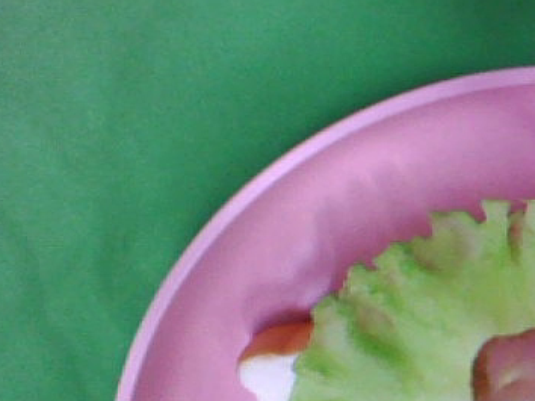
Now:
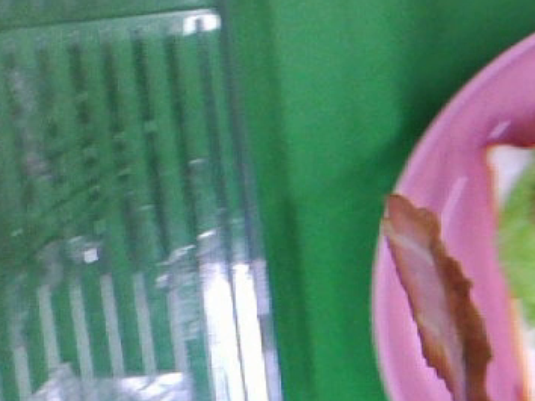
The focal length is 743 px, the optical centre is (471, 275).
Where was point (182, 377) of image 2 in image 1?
out of view
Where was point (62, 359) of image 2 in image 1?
out of view
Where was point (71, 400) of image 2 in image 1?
out of view
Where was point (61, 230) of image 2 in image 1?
out of view
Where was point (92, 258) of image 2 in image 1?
out of view
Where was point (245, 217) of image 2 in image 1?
out of view
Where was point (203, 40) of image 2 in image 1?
out of view
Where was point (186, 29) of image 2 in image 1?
out of view
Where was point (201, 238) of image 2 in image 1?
out of view
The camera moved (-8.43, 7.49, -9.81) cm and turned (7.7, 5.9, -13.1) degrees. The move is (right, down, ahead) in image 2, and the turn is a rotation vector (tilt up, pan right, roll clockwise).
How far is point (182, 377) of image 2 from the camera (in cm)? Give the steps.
Same point in image 1: out of view, so can't triangulate
Depth by eye: about 28.2 cm
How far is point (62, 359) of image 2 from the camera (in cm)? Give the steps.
Same point in image 1: out of view, so can't triangulate
Depth by eye: about 27.7 cm
